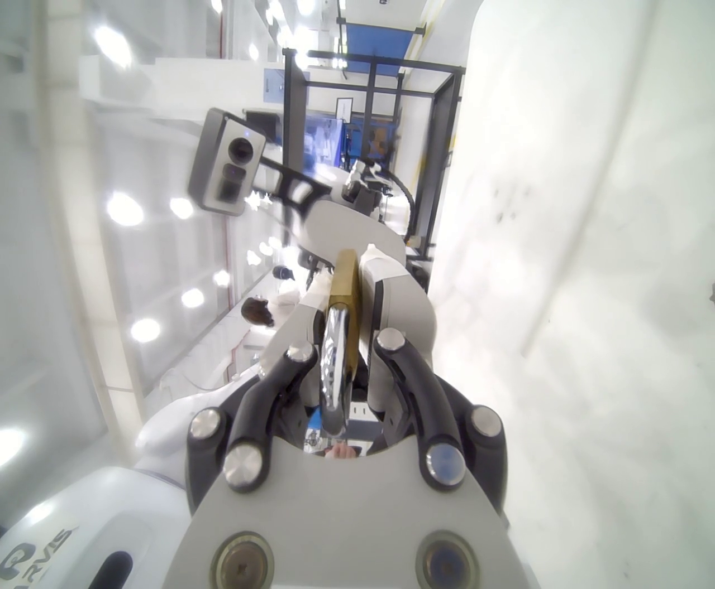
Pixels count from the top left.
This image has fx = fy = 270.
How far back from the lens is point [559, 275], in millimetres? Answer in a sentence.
In camera coordinates, point [559, 275] has a depth of 212mm.
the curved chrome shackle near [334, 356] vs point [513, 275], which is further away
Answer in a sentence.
Of the two, the curved chrome shackle near [334, 356] and point [513, 275], the farther is point [513, 275].
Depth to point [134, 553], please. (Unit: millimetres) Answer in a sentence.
From the lens, point [134, 553] is about 202mm away.
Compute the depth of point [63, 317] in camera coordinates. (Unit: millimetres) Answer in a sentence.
In this image, the depth of point [63, 317] is roughly 2267mm.
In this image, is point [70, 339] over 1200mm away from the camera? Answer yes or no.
yes
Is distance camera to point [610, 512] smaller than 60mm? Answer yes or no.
no
